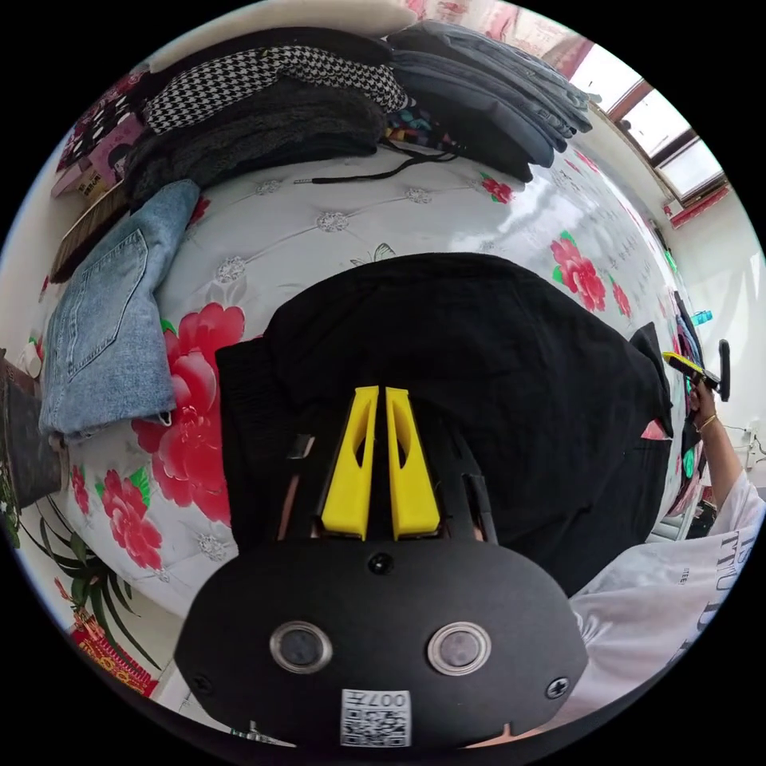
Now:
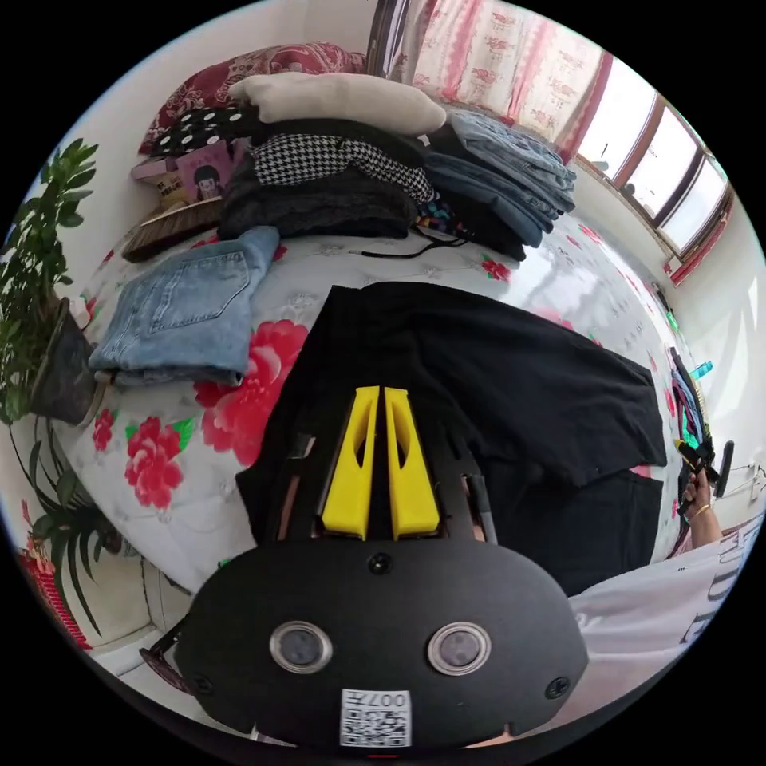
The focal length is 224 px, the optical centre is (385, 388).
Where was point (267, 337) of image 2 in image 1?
[192, 338]
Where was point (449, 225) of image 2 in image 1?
[432, 137]
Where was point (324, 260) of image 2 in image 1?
[259, 202]
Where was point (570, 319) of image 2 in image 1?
[585, 254]
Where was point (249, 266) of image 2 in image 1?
[148, 244]
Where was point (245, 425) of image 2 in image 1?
[196, 470]
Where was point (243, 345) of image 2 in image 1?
[156, 370]
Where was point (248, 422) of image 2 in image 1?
[199, 466]
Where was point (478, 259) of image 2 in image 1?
[476, 177]
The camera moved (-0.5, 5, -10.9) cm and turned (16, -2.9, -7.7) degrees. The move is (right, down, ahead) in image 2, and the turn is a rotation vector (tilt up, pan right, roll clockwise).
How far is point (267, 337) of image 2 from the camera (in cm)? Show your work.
Same point in image 1: (192, 338)
Lens distortion: too large to triangulate
Depth ≈ 30.0 cm
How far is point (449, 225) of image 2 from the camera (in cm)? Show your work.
Same point in image 1: (432, 137)
Lens distortion: too large to triangulate
Depth ≈ 45.5 cm
